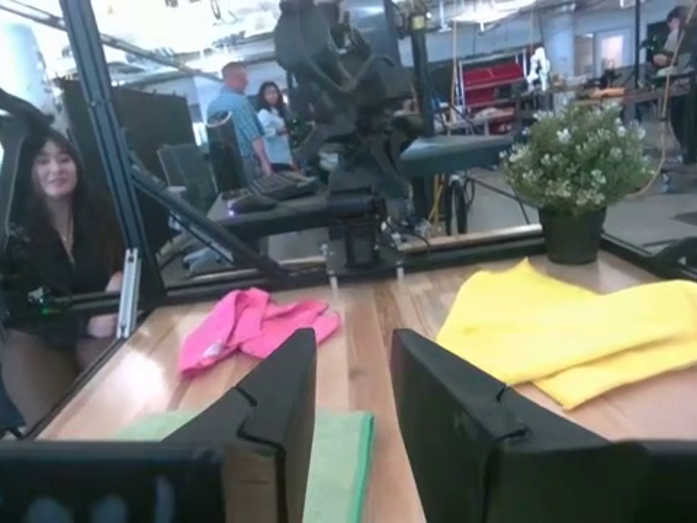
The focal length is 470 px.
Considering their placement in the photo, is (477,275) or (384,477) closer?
(384,477)

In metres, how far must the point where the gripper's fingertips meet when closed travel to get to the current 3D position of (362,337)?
0.47

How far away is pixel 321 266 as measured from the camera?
803 millimetres

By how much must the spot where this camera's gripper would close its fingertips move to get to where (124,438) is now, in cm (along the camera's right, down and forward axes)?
(-20.7, 14.3, 30.5)

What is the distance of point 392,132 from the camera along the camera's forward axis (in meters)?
0.56

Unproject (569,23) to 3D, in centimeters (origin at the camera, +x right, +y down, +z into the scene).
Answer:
(190.3, -205.4, 423.5)

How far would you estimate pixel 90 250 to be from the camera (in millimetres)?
861

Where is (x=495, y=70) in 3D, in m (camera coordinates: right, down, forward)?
(1.302, -1.702, 4.321)

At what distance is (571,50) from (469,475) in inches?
197.74

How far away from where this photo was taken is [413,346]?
0.314ft

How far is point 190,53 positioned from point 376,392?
432.8 centimetres

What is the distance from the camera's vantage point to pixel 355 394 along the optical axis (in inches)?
18.07

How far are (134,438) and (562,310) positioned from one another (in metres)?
0.46

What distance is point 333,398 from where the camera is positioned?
455mm

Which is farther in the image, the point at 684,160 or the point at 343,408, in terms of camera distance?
the point at 684,160

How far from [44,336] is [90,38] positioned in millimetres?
517

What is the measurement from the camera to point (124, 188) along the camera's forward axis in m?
0.71

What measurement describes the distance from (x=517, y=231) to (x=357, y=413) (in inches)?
21.40

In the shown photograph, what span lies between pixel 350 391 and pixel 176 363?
236 millimetres

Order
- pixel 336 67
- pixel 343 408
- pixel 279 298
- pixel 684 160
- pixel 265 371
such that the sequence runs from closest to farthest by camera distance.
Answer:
1. pixel 265 371
2. pixel 343 408
3. pixel 336 67
4. pixel 279 298
5. pixel 684 160

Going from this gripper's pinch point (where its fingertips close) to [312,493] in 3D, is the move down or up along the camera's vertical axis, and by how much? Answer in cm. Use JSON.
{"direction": "down", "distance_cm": 14.7}

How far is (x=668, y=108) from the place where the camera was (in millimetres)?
4066

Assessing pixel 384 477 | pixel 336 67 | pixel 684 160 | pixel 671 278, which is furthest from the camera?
pixel 684 160

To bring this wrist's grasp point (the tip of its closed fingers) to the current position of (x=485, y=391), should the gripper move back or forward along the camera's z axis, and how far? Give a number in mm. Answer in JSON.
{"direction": "back", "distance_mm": 34}

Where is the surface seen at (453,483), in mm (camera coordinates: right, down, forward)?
(16, 34, 73)

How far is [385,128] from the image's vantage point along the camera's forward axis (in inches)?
21.98

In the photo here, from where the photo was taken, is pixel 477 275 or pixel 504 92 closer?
pixel 477 275
